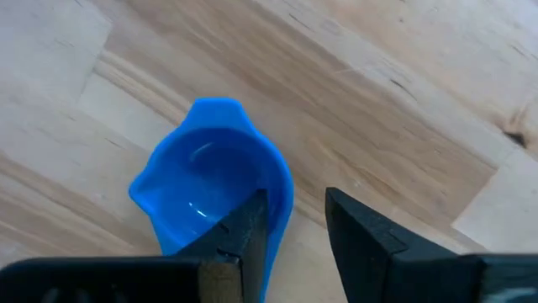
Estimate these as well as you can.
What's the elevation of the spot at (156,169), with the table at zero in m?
0.020 meters
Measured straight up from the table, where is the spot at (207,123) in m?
0.022 meters
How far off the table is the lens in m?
0.117 meters
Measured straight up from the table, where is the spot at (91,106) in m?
0.000 meters
